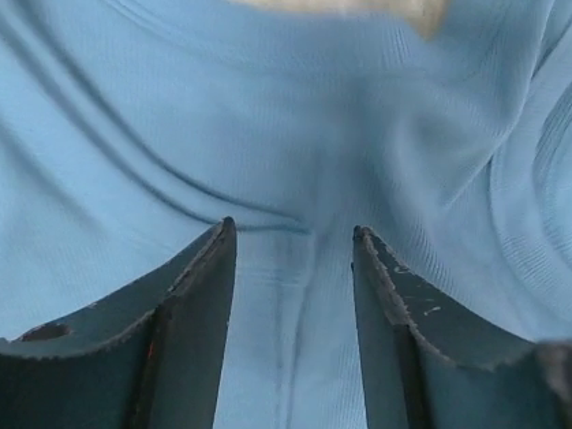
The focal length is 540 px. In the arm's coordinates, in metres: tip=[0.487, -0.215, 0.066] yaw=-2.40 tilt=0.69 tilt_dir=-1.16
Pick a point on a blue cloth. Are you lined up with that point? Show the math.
Blue cloth: pixel (142, 107)
Spot straight below the gripper: (267, 194)
Gap right in the image ≈ -0.041 m
Gap up in the image ≈ 0.032 m
Image right, in the arm's axes = (cos(yaw), sin(yaw)) = (cos(-2.40), sin(-2.40)) = (-0.737, -0.675)
Image up, in the arm's axes = (-sin(yaw), cos(yaw)) = (0.675, -0.737)
Move = gap right × image right + gap up × image up = -0.041 × (-0.737, -0.675) + 0.032 × (0.675, -0.737) = (0.052, 0.004) m
Target = tip + move = (0.487, -0.215) + (0.052, 0.004) = (0.539, -0.211) m
Distance to move = √(0.052² + 0.004²) = 0.052 m
Lined up (within 0.02 m)? 0.052 ≥ 0.02, so no
